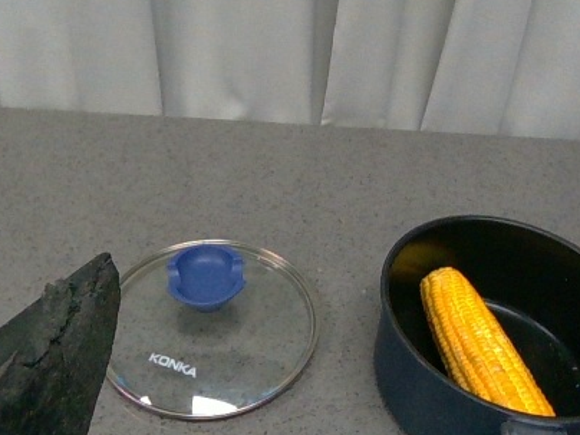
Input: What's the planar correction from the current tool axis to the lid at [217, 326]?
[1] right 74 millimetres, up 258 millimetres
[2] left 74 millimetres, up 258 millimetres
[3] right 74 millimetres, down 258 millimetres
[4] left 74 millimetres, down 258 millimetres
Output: 4
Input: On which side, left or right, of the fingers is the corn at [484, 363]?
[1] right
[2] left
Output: 1
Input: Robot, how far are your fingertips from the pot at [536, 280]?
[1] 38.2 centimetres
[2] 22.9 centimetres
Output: 1
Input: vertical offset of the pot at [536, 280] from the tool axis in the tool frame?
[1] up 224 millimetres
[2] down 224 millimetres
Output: 2
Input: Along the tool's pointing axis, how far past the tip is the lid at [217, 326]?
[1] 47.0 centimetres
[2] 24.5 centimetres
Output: 2
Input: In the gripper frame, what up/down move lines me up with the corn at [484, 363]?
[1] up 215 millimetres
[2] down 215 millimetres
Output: 2
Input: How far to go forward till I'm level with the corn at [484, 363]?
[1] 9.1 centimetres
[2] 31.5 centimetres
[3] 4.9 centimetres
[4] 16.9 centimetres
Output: 4
